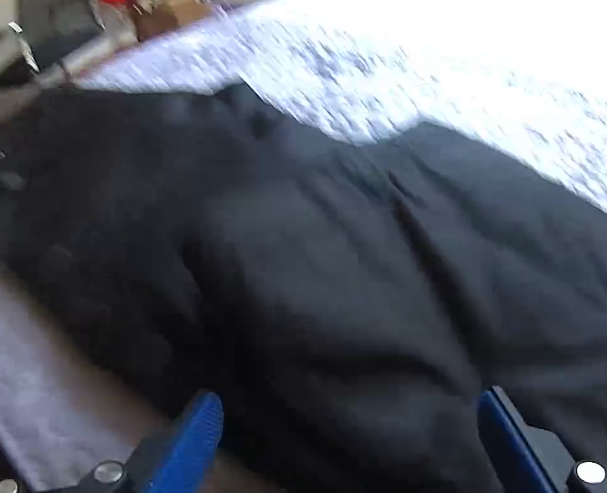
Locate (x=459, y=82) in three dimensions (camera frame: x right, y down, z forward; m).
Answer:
(0.216, -0.242, 0.505)

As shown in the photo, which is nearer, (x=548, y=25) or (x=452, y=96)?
(x=452, y=96)

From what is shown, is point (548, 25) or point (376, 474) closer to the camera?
point (376, 474)

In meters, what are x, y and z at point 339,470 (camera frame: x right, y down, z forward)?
(0.012, 0.086, 0.135)

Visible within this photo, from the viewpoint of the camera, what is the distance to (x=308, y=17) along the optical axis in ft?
2.66

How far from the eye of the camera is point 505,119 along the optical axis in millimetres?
417

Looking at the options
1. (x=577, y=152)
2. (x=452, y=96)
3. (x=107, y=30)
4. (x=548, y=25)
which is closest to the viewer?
(x=577, y=152)

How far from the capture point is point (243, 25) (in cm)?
77.3

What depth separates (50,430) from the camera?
0.616 ft

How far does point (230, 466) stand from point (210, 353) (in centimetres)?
6.2

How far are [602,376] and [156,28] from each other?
259.5cm

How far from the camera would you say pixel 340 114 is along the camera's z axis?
418mm

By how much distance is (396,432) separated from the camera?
13.1cm

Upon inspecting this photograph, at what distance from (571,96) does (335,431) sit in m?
0.63

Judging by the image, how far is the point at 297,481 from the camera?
15.2cm

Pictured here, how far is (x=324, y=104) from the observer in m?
0.44

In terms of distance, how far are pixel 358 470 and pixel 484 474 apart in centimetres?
4.8
